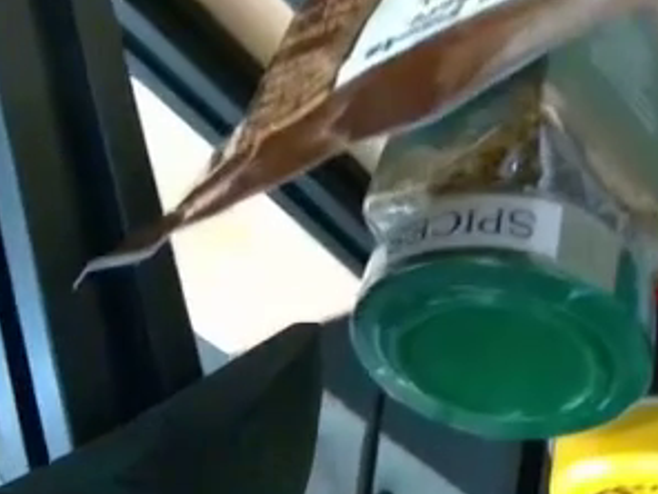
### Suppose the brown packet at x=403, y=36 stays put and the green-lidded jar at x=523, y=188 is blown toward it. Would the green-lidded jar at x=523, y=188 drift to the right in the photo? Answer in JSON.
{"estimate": "no"}

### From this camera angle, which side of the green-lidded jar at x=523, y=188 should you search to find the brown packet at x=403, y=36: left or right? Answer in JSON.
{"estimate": "left"}

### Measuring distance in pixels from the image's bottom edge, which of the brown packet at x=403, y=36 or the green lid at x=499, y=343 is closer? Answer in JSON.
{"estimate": "the green lid"}

